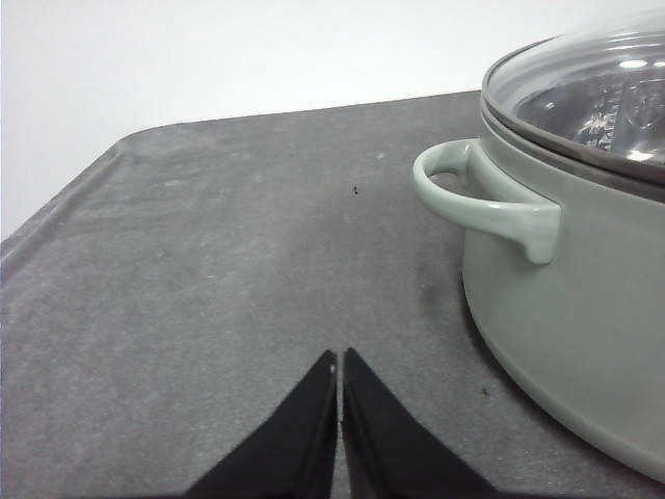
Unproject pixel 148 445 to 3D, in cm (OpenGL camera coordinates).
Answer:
(-10.6, -10.6, -25.5)

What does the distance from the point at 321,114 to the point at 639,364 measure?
612 mm

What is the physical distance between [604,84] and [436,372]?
0.204 meters

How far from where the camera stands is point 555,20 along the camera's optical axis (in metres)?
0.654

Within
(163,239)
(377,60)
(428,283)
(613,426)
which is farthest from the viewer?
(377,60)

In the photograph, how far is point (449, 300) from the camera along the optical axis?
32.3 cm

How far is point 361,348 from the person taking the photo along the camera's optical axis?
11.62 inches

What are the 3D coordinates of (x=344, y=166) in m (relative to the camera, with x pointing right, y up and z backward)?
(-0.002, 0.093, -0.534)

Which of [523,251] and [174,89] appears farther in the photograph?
[174,89]

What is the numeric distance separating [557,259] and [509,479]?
110 mm

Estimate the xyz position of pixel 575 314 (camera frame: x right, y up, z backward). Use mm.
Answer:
(85, -24, -177)

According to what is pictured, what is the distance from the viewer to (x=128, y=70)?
690 mm

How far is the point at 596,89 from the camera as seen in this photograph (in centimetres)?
29.2

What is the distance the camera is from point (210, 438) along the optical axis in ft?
0.834

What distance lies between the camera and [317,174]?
525mm

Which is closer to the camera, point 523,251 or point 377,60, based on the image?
point 523,251

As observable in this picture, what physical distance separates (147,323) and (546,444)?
0.876 feet

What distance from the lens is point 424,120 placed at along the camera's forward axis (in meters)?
0.635

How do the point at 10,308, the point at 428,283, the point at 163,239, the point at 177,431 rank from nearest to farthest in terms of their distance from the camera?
the point at 177,431, the point at 428,283, the point at 10,308, the point at 163,239

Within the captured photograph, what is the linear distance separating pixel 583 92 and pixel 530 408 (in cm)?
18.9

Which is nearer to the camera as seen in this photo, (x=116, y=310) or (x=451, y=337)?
(x=451, y=337)

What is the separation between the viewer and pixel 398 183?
1.585 ft

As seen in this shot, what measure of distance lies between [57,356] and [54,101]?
21.52 inches
